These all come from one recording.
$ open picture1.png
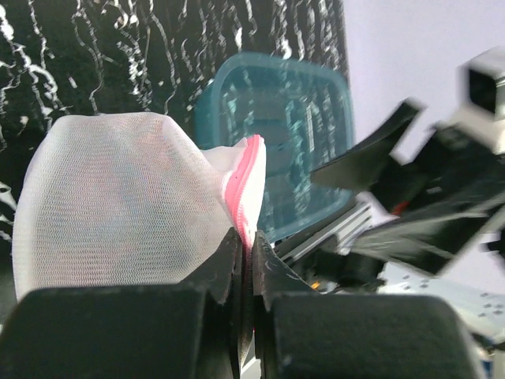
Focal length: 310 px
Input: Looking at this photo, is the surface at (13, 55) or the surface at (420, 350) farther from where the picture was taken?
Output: surface at (13, 55)
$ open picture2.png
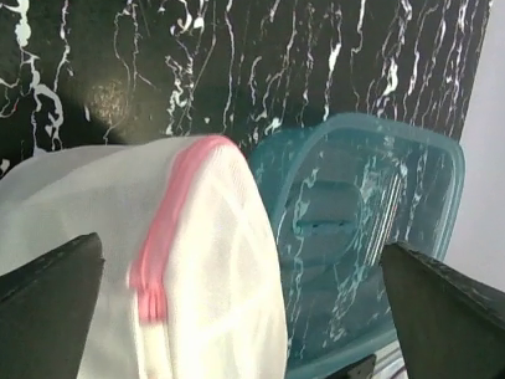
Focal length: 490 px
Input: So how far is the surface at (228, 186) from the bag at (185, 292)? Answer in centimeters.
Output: 4.8
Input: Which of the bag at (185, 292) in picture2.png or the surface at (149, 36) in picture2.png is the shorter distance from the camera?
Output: bag at (185, 292) in picture2.png
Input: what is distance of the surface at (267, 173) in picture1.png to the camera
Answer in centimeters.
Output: 53.6
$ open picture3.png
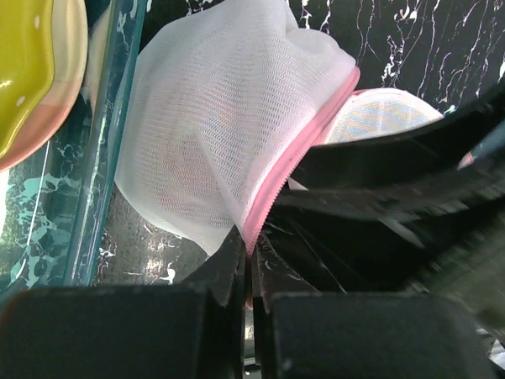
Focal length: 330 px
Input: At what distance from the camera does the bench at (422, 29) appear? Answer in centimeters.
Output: 33.2
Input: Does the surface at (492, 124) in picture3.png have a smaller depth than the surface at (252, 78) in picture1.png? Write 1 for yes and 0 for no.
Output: 1
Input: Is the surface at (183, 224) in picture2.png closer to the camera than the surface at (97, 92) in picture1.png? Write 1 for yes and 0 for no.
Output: 1
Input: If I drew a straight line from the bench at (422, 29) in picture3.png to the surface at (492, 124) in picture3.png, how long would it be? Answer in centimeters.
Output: 25.1
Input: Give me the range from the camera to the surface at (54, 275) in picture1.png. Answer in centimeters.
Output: 15.3
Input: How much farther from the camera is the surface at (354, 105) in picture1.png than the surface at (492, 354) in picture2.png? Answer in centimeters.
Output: 72.5
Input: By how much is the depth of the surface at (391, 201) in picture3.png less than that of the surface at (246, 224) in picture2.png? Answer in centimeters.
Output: 11.0
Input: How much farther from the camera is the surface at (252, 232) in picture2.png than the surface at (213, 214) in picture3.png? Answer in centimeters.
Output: 7.8
